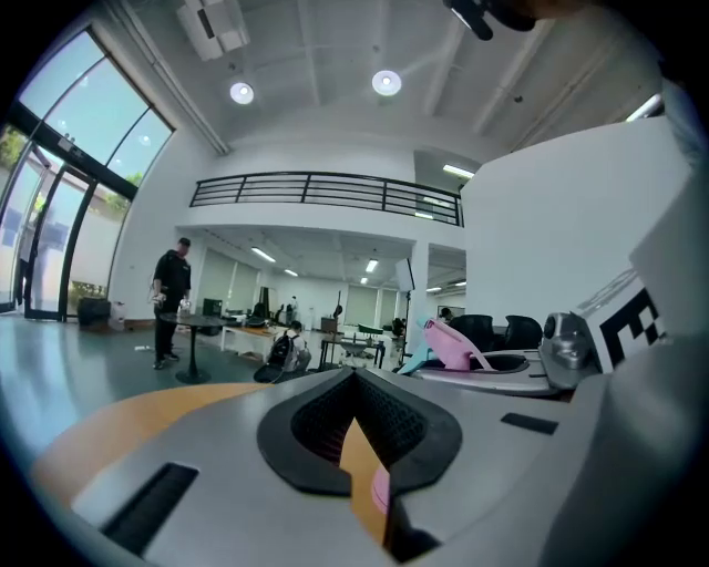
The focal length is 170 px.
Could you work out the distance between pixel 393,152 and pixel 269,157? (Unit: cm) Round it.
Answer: 259
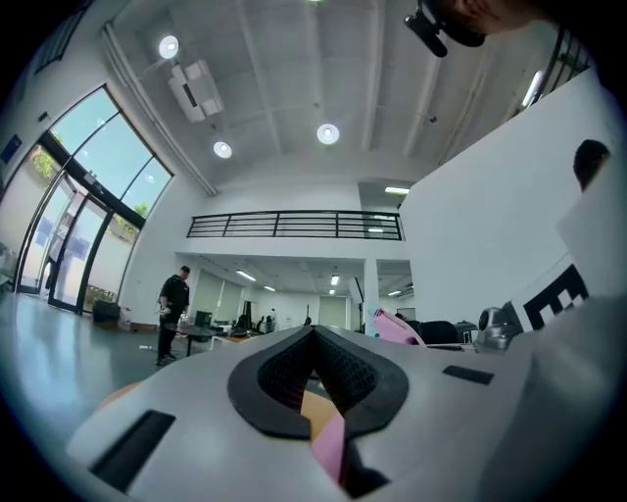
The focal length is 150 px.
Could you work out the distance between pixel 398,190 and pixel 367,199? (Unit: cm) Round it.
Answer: 101
